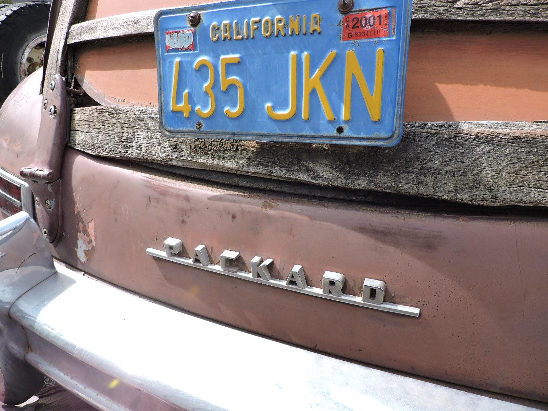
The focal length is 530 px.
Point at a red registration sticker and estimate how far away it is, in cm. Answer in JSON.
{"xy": [366, 25], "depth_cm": 58.4}
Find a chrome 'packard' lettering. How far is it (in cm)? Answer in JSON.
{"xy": [289, 283], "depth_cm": 68.2}
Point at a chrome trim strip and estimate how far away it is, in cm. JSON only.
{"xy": [291, 287], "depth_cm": 68.1}
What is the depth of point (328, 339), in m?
0.677
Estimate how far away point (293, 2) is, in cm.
61.2
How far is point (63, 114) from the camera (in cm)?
88.9
